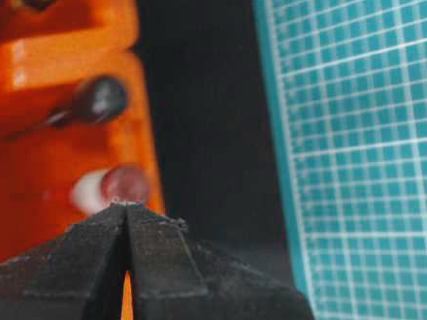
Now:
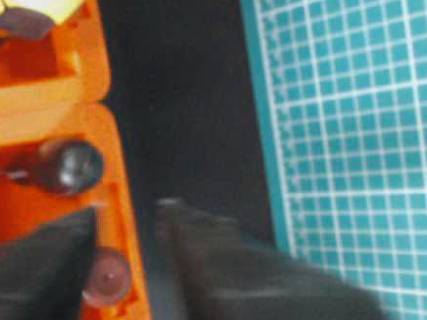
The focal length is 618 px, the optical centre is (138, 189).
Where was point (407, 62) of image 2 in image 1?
[396, 28]
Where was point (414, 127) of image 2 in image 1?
[403, 85]
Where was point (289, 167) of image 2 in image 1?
[294, 130]
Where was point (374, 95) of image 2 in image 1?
[367, 59]
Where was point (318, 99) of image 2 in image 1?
[319, 66]
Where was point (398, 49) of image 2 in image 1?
[388, 17]
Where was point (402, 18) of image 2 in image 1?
out of view
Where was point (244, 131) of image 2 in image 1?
[253, 100]
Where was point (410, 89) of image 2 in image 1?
[398, 52]
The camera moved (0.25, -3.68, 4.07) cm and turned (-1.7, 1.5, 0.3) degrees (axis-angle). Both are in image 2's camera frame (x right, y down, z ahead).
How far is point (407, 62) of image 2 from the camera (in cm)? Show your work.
Same point in image 1: (396, 28)
Lens distortion: small
With the camera's turn undone = (396, 28) rotated by (1.7, -1.5, -0.3) degrees = (378, 9)
Disparity in y = 9 - 62 = -53 px
Pixels from centre = 9 - 189 = -180 px
Depth = (focal length · move down - pixels from centre · move ahead) / disparity = (618 · (-3.68) - (-180) · 4.07) / (-53) = (-2274.24 - (-732.6)) / (-53) = -1541.64 / (-53) = 29.1 cm
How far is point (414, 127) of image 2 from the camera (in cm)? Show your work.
Same point in image 1: (403, 85)
Lens distortion: small
With the camera's turn undone = (403, 85) rotated by (1.7, -1.5, -0.3) degrees = (385, 66)
Disparity in y = 66 - 127 = -61 px
Pixels from centre = 66 - 189 = -123 px
Depth = (focal length · move down - pixels from centre · move ahead) / disparity = (618 · (-3.68) - (-123) · 4.07) / (-61) = (-2274.24 - (-500.61)) / (-61) = -1773.63 / (-61) = 29.1 cm
